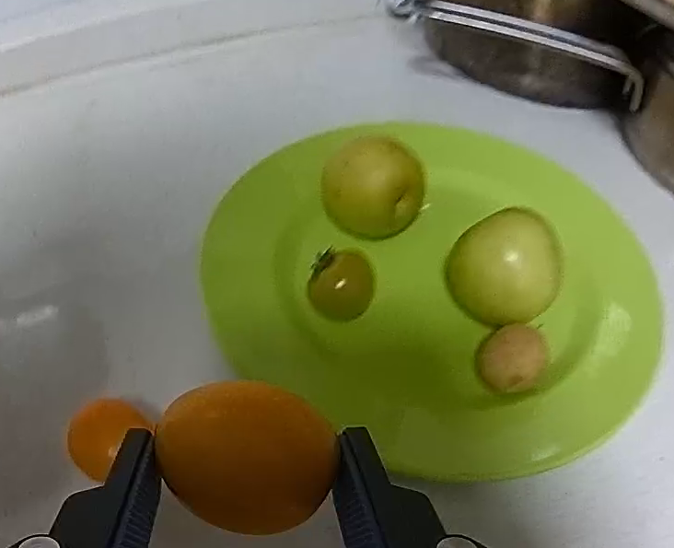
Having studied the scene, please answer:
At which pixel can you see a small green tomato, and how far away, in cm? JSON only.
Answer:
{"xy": [340, 284], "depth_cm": 22.9}

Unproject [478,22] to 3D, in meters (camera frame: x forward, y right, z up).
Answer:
(0.340, 0.097, 0.163)

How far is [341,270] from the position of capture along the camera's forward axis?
0.229m

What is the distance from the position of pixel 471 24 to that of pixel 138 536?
351mm

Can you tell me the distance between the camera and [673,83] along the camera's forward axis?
0.986 ft

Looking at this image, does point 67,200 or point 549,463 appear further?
point 67,200

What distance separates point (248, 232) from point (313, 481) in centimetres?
17.7

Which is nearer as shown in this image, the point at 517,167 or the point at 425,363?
the point at 425,363

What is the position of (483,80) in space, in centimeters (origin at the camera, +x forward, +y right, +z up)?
(41.3, 11.7, 14.8)

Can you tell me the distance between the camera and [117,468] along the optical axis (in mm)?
94

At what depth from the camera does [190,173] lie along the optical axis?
1.056 ft

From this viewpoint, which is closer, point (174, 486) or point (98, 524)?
point (98, 524)

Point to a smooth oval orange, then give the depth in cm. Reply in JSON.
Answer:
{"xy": [248, 456], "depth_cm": 9.9}

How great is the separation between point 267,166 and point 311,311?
0.302ft

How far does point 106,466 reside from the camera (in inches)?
6.76

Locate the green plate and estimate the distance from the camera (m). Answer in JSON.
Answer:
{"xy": [598, 394], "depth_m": 0.208}

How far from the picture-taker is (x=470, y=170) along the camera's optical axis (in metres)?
0.314

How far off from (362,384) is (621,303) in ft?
0.428

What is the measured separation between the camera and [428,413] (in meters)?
0.205

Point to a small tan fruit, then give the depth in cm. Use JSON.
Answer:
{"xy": [512, 357], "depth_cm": 20.7}

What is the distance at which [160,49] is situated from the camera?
441 mm
